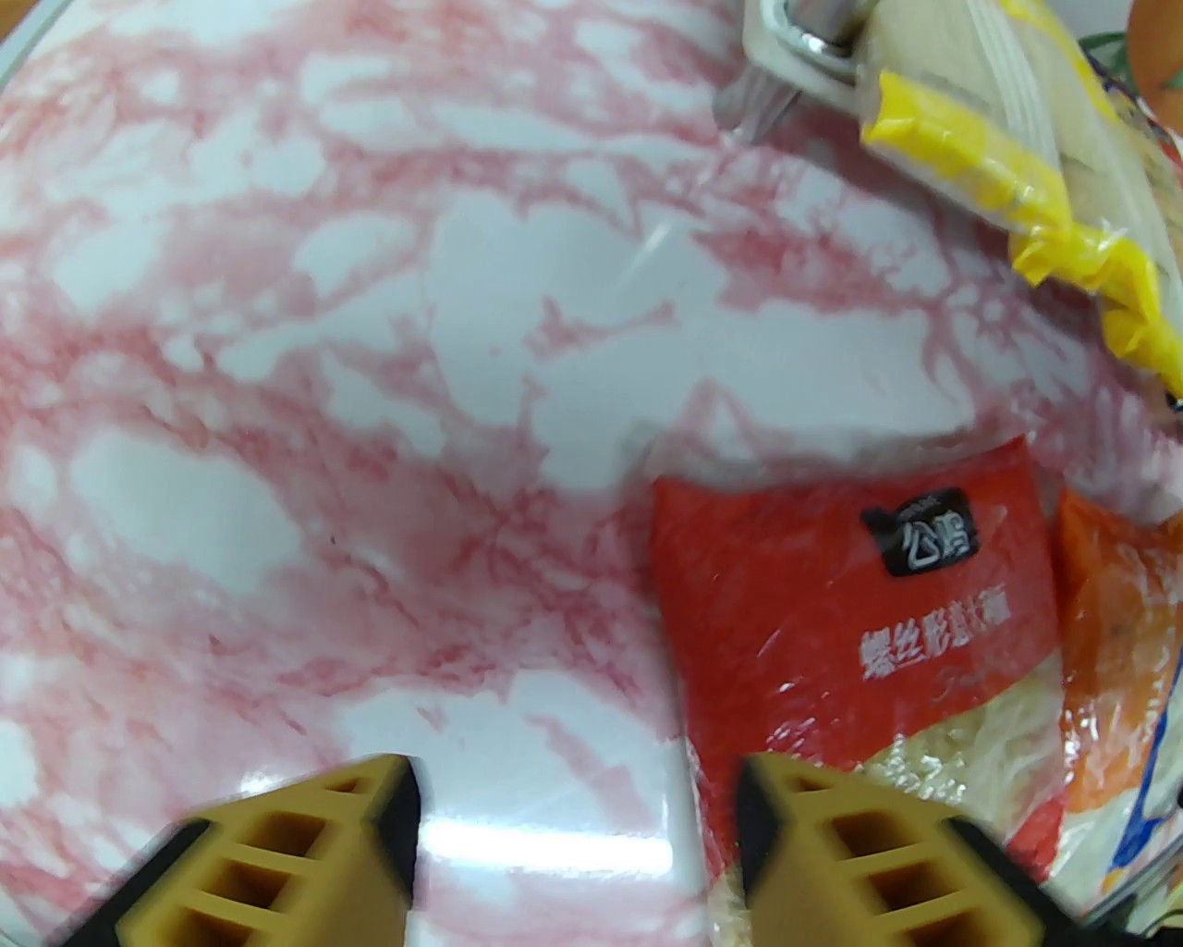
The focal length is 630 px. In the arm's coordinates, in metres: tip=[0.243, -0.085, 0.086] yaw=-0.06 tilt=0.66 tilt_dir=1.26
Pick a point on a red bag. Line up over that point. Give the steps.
Red bag: pixel (872, 626)
Where the gripper would land: (486, 685)
Gap right in the image ≈ 0.098 m
Gap up in the image ≈ 0.015 m
Image right, in the arm's axes = (cos(yaw), sin(yaw)) = (cos(-0.06), sin(-0.06)) = (0.998, -0.060)
Image up, in the arm's axes = (-sin(yaw), cos(yaw)) = (0.060, 0.998)
Move = gap right × image right + gap up × image up = 0.098 × (0.998, -0.060) + 0.015 × (0.060, 0.998) = (0.099, 0.009) m
Target = tip + move = (0.243, -0.085) + (0.099, 0.009) = (0.342, -0.076) m
Length of the move = √(0.099² + 0.009²) = 0.099 m
Already lined up (within 0.02 m)? 0.099 ≥ 0.02, so no
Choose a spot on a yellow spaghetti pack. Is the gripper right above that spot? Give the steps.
Yellow spaghetti pack: pixel (955, 110)
Where the gripper would land: (486, 685)
Gap right in the image ≈ 0.117 m
Gap up in the image ≈ 0.156 m
Image right, in the arm's axes = (cos(yaw), sin(yaw)) = (cos(-0.06), sin(-0.06)) = (0.998, -0.060)
Image up, in the arm's axes = (-sin(yaw), cos(yaw)) = (0.060, 0.998)
Move = gap right × image right + gap up × image up = 0.117 × (0.998, -0.060) + 0.156 × (0.060, 0.998) = (0.126, 0.149) m
Target = tip + move = (0.243, -0.085) + (0.126, 0.149) = (0.369, 0.064) m
Length of the move = √(0.126² + 0.149²) = 0.195 m
Lined up (within 0.02 m)? 0.195 ≥ 0.02, so no
